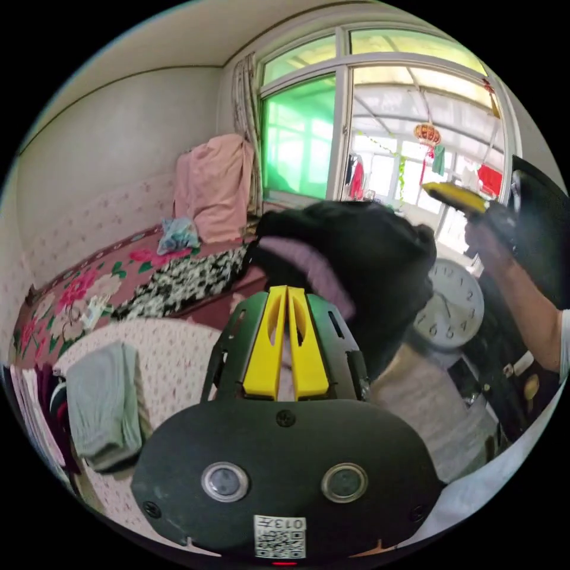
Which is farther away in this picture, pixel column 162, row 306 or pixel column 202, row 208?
Pixel column 202, row 208

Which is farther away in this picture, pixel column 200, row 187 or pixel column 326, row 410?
Pixel column 200, row 187

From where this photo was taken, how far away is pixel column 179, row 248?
Approximately 1.37 m

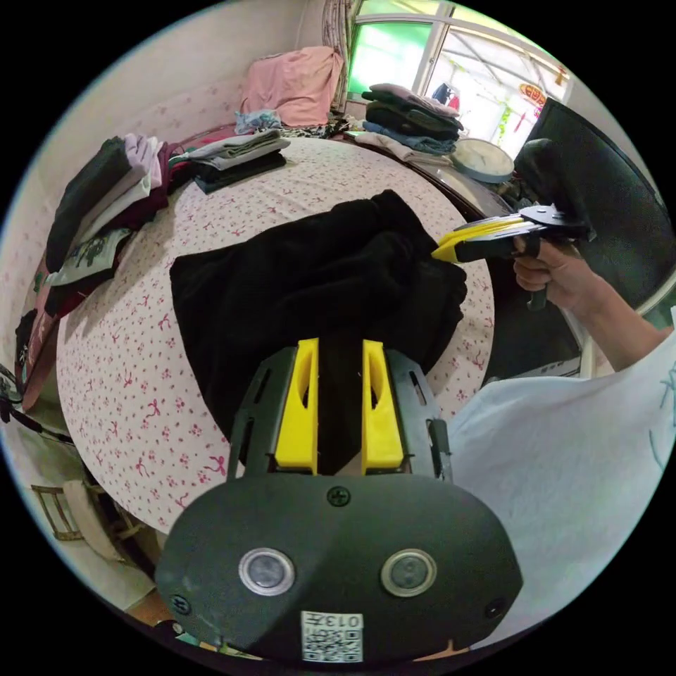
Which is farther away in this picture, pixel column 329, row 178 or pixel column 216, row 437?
Pixel column 329, row 178

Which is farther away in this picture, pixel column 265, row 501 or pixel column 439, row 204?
Pixel column 439, row 204

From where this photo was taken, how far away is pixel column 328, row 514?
Approximately 0.04 m

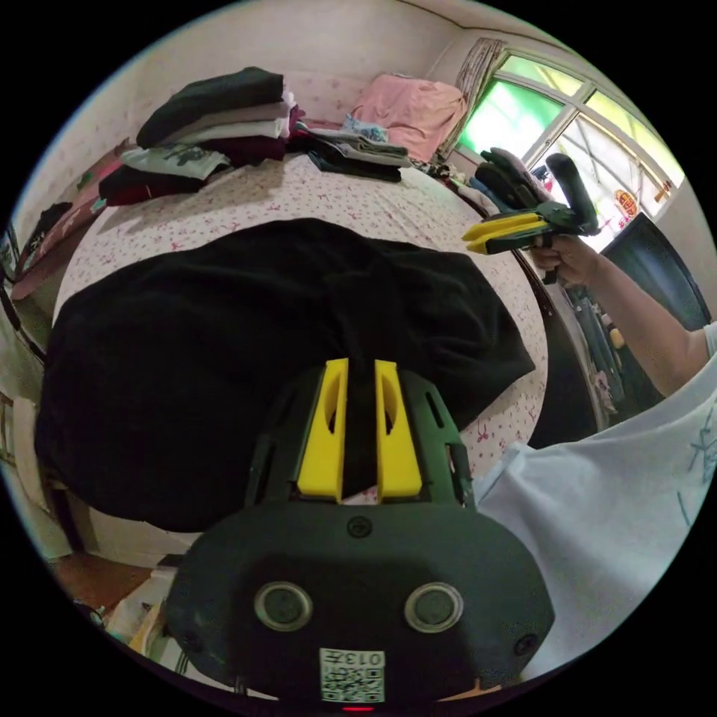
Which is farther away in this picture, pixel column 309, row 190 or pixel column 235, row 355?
Pixel column 309, row 190

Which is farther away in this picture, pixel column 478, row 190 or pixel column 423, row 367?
Pixel column 478, row 190

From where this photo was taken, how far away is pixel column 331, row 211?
Approximately 0.38 m

